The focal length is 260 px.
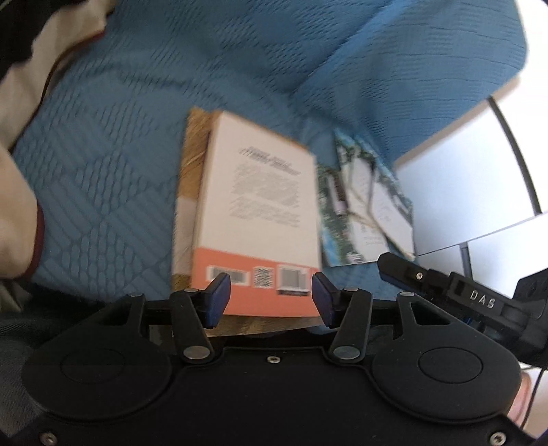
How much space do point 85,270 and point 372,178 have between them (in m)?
0.536

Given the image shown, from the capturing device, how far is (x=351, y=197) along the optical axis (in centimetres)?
45.2

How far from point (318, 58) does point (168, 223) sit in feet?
1.175

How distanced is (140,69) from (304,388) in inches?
14.88

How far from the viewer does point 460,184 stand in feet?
1.822

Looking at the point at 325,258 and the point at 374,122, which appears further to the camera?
the point at 374,122

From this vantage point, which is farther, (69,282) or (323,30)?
(323,30)

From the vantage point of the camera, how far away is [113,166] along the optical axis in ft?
0.728

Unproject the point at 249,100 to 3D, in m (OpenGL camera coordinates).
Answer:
(-0.039, 0.192, -0.382)

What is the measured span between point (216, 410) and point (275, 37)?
17.72 inches

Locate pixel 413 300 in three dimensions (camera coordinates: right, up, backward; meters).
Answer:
(0.055, -0.032, -0.085)

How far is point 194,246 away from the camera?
22.8 cm

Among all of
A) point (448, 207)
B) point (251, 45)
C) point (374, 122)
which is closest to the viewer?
point (251, 45)

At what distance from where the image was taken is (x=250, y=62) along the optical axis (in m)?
0.377

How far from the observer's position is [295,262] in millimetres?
286

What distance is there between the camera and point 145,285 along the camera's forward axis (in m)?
0.209

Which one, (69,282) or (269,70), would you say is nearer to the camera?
(69,282)

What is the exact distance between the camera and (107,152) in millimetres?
222

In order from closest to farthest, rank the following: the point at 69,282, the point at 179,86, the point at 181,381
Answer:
the point at 181,381 < the point at 69,282 < the point at 179,86

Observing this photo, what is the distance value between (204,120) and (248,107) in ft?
0.324

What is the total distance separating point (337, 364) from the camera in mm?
56

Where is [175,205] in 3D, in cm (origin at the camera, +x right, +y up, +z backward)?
(-10.3, 1.4, -25.5)

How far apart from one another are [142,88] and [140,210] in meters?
0.167
